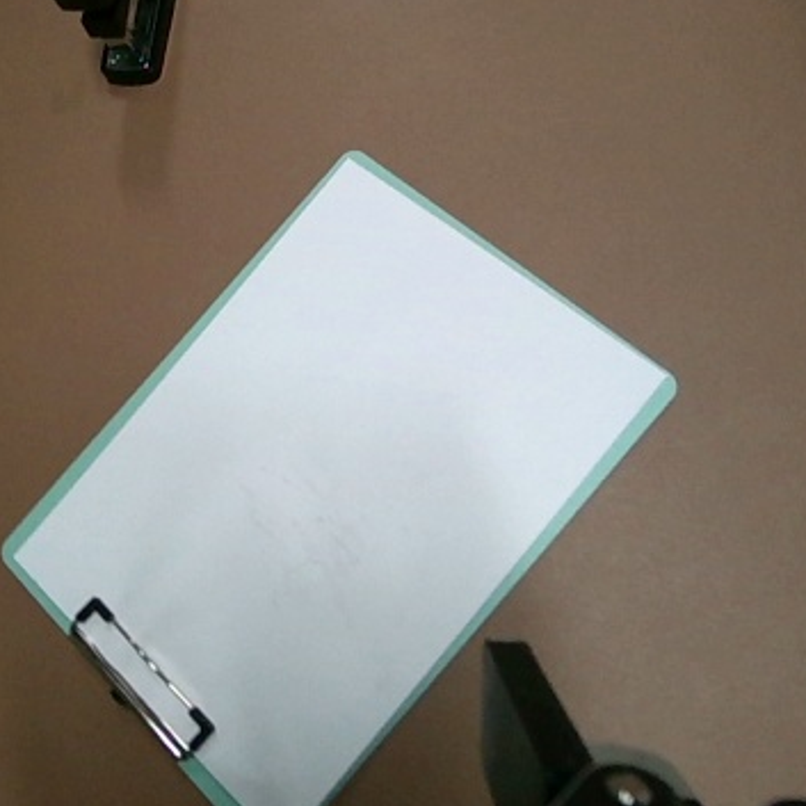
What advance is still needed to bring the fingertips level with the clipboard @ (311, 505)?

about 29 centimetres

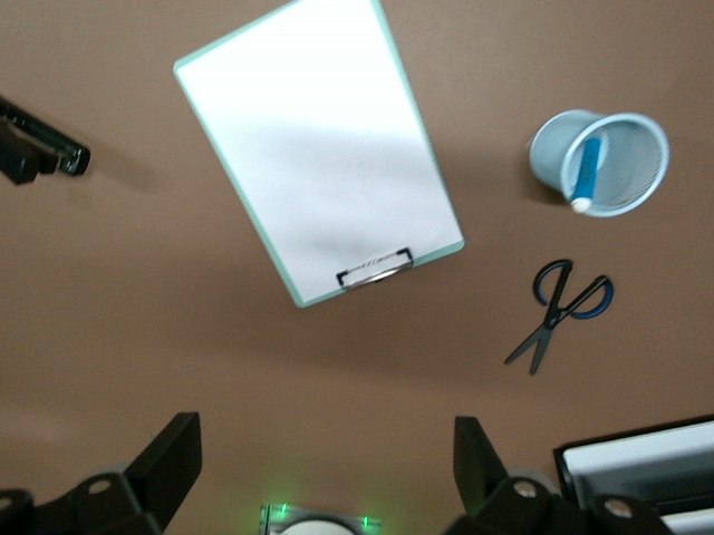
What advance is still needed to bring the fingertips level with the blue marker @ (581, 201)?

about 22 centimetres

